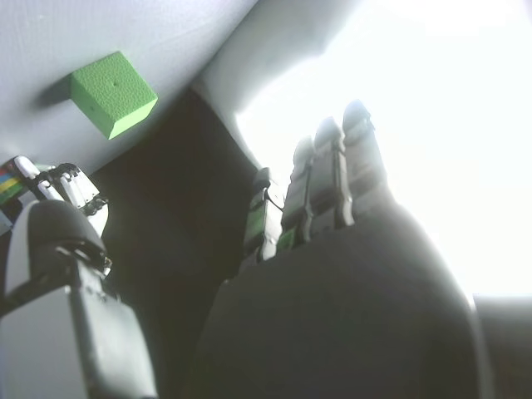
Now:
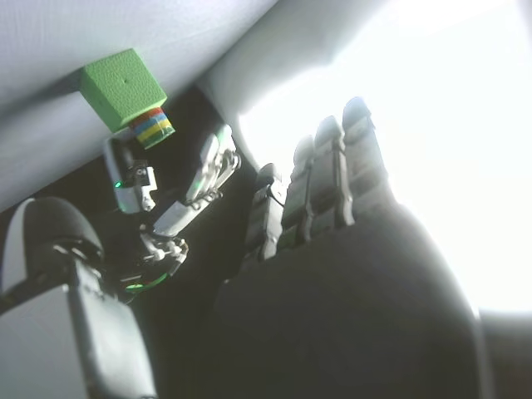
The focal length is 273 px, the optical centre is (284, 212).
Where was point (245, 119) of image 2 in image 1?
[243, 117]
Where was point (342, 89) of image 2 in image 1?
[336, 77]
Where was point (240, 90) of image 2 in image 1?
[235, 87]
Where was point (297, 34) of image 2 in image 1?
[286, 26]
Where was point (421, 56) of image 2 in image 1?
[414, 36]
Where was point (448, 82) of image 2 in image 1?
[444, 61]
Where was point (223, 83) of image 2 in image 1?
[217, 82]
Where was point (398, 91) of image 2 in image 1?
[394, 74]
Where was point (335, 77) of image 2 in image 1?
[328, 66]
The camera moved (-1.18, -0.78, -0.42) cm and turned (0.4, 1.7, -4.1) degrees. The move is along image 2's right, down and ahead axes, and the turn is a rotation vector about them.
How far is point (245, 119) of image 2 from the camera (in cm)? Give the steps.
Same point in image 1: (243, 117)
Lens distortion: small
With the camera's turn undone = (243, 117) rotated by (-0.4, -1.7, 4.1) degrees = (242, 116)
Parallax in x = 242 − 245 = -3 px, too small to triangulate
Depth ≈ 71.9 cm
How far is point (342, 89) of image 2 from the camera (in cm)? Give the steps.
Same point in image 1: (336, 77)
Lens distortion: small
With the camera's turn undone = (336, 77) rotated by (-0.4, -1.7, 4.1) degrees = (337, 84)
Parallax in x = 337 − 342 = -5 px, too small to triangulate
Depth ≈ 60.2 cm
